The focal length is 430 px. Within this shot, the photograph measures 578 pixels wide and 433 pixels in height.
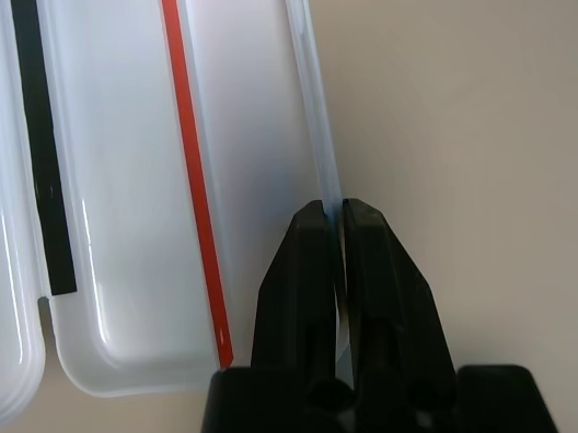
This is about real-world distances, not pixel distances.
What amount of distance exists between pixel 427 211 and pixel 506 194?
24mm

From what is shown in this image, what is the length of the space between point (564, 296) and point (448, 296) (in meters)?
0.033

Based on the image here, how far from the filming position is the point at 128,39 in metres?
0.143

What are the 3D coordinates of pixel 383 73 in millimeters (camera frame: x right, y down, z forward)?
(30, -46, 136)

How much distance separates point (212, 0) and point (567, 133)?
11.7 centimetres

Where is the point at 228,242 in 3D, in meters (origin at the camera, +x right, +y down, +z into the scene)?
(-0.019, 0.008, 0.138)

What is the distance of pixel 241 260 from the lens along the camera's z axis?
0.452 ft

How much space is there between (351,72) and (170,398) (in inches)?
4.73

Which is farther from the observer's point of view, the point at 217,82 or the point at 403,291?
the point at 217,82

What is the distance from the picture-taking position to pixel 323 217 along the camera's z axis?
10.5 centimetres

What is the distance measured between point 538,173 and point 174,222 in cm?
11.4

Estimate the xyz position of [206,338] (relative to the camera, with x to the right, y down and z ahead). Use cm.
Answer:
(-2.6, 3.9, 14.0)

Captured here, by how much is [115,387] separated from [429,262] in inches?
4.24

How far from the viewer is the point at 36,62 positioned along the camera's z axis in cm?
14.6

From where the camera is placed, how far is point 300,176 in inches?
5.26

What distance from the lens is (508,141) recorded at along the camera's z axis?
0.128 metres

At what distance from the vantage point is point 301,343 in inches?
2.87

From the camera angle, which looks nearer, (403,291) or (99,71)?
(403,291)

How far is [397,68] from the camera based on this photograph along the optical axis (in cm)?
13.5

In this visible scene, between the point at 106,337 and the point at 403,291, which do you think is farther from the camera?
the point at 106,337

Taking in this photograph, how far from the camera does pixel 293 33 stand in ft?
0.440
